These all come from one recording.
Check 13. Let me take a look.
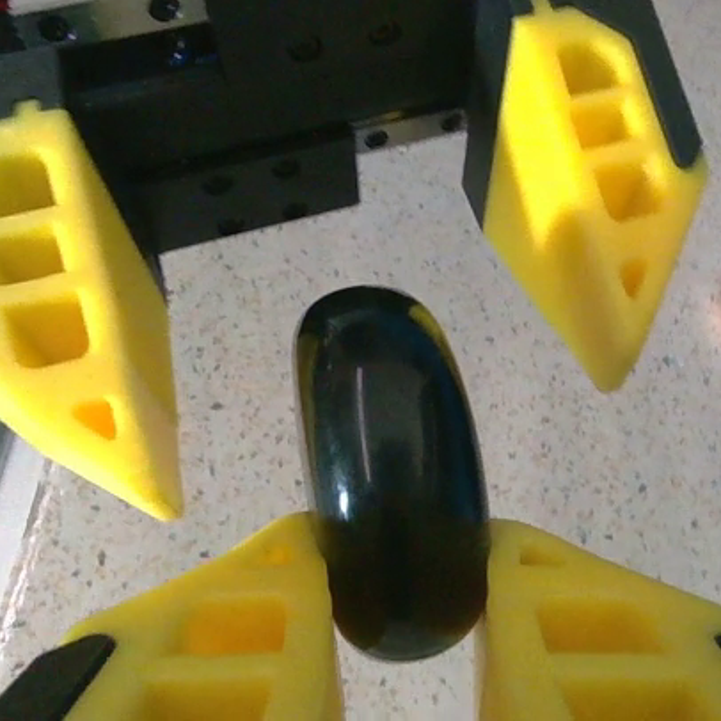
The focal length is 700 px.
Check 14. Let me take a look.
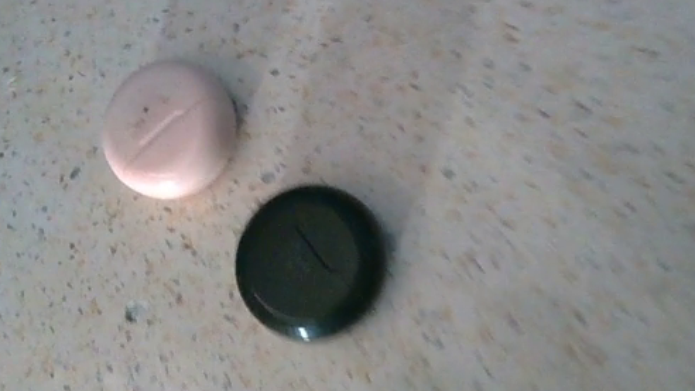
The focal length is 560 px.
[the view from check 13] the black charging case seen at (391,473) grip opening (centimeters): 1.9
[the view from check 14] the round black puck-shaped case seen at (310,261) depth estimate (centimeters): 17.0
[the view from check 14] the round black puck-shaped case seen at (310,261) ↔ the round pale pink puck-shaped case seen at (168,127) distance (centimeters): 6.8
